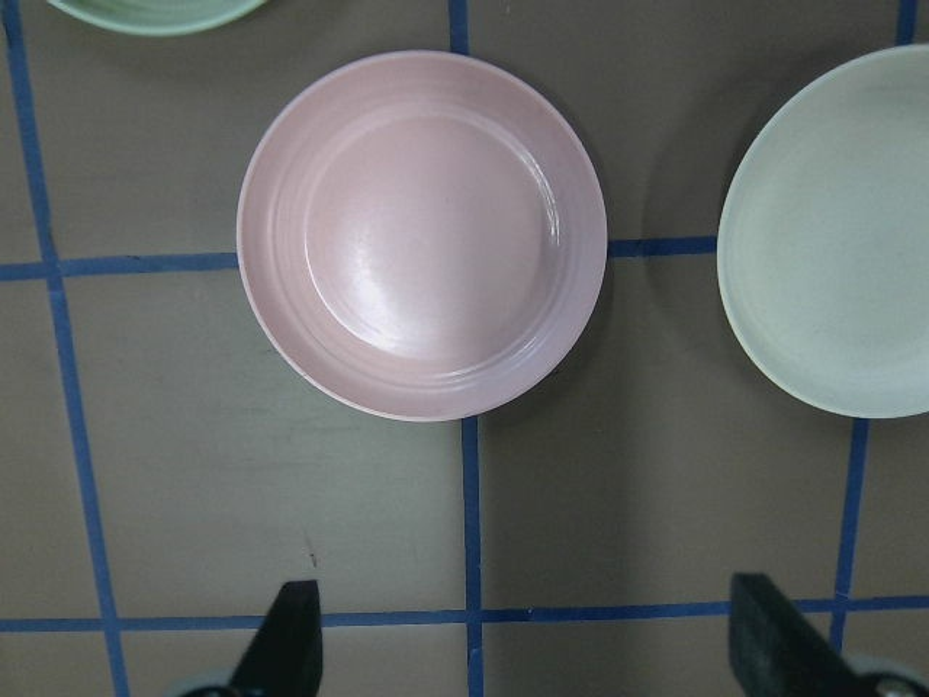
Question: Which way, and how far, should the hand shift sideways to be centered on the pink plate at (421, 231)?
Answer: 0.04 meters left

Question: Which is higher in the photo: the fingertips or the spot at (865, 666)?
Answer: The fingertips

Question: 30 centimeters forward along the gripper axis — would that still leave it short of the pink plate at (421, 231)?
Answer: No

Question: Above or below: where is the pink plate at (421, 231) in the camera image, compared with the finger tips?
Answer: Above

